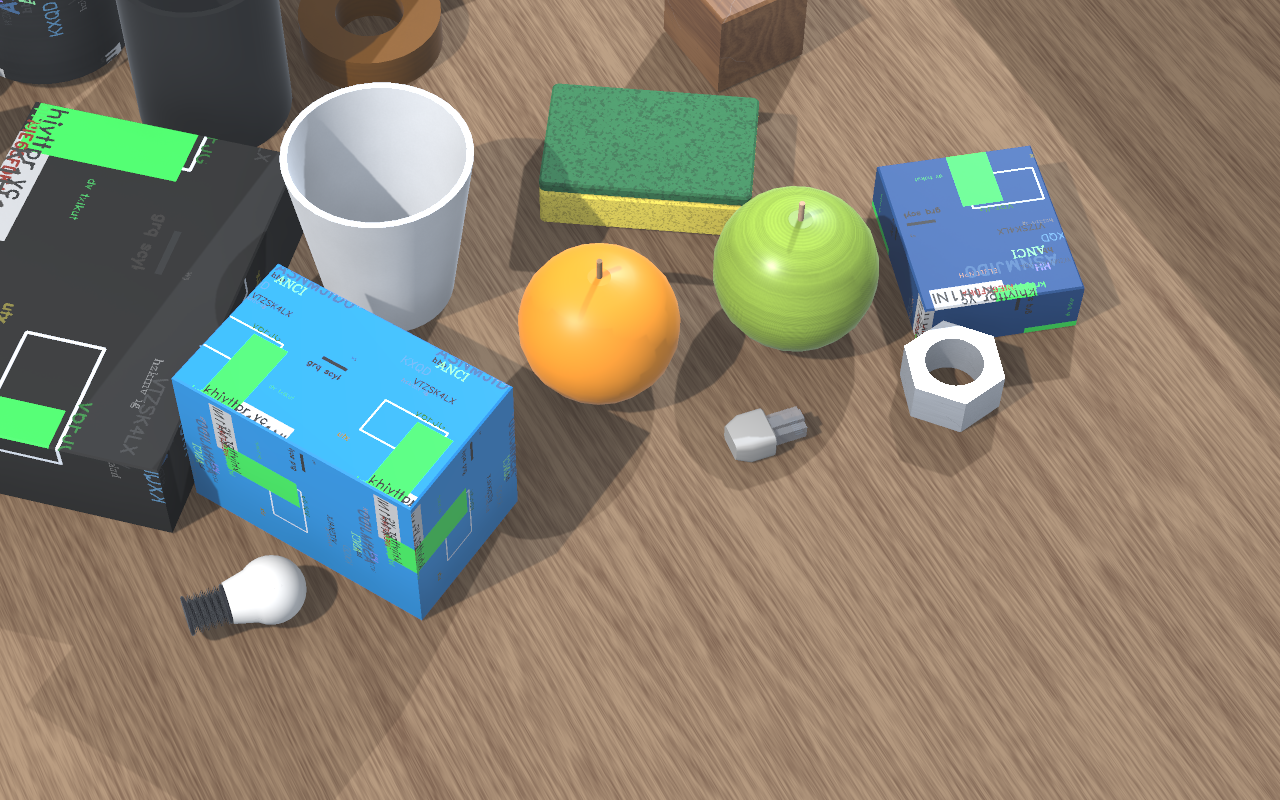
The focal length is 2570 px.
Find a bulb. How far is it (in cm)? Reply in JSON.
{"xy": [250, 596], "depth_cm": 100.4}
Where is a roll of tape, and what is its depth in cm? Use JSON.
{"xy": [370, 53], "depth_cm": 118.2}
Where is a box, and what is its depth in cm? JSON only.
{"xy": [120, 300], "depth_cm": 106.2}
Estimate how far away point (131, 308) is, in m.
1.06
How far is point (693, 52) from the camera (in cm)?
119.9
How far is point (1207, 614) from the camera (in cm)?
103.2
